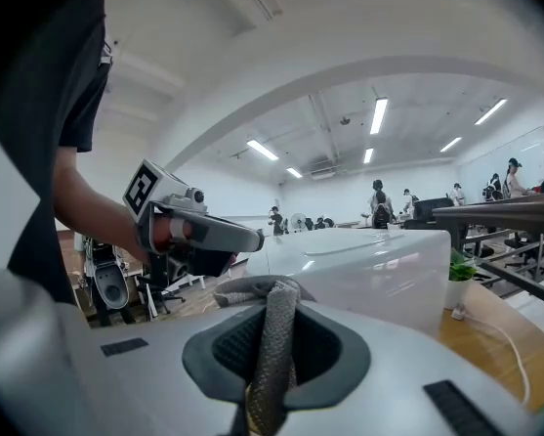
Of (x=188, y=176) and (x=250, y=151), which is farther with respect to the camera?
(x=250, y=151)

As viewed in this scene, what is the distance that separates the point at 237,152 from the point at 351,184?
4.263 meters

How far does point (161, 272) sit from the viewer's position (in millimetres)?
152

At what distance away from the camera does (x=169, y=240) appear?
0.155 m

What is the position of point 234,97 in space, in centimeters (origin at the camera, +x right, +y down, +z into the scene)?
(-37.8, -117.8, 121.5)

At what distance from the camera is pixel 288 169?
500.1 cm

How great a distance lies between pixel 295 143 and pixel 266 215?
2.892 m

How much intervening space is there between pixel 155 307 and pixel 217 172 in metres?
3.479

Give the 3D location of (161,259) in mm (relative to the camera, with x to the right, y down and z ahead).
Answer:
(-134, 48, 153)

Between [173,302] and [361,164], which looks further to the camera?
[361,164]

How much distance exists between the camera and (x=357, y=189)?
5.124m

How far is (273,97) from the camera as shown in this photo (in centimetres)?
109.9

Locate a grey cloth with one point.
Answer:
[272,348]

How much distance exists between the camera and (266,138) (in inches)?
149.91

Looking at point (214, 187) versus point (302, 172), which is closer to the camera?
point (214, 187)

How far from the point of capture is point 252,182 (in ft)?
17.452

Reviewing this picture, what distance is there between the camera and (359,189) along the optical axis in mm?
5091

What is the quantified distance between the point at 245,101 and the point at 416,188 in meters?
6.369
